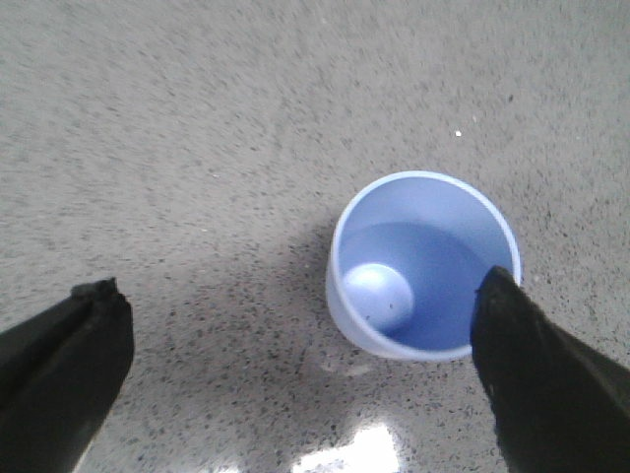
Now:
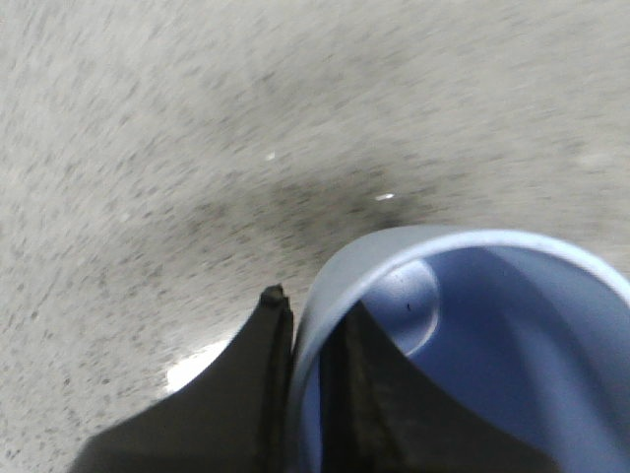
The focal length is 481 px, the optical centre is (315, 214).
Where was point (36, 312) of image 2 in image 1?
[165, 257]
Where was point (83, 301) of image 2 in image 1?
[201, 254]
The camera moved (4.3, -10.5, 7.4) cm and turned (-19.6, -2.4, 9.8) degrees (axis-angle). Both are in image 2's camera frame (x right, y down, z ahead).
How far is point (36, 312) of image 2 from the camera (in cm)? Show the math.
In image 1: (165, 257)
Lens distortion: small
Without the rotation = (165, 257) rotated by (19.6, 2.4, -9.8) degrees = (180, 115)
Disparity in y = 115 - 312 = -197 px
Pixels from centre = 115 - 214 = -99 px
Depth = (focal length · move down - pixels from centre · move ahead) / disparity = (481 · (-10.5) - (-99) · 7.4) / (-197) = (-5050.5 - (-732.6)) / (-197) = -4317.9 / (-197) = 21.9 cm
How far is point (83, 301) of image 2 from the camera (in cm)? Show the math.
In image 1: (201, 254)
Lens distortion: small
Without the rotation = (201, 254) rotated by (19.6, 2.4, -9.8) degrees = (214, 106)
Disparity in y = 106 - 301 = -195 px
Pixels from centre = 106 - 214 = -108 px
Depth = (focal length · move down - pixels from centre · move ahead) / disparity = (481 · (-10.5) - (-108) · 7.4) / (-195) = (-5050.5 - (-799.2)) / (-195) = -4251.3 / (-195) = 21.8 cm
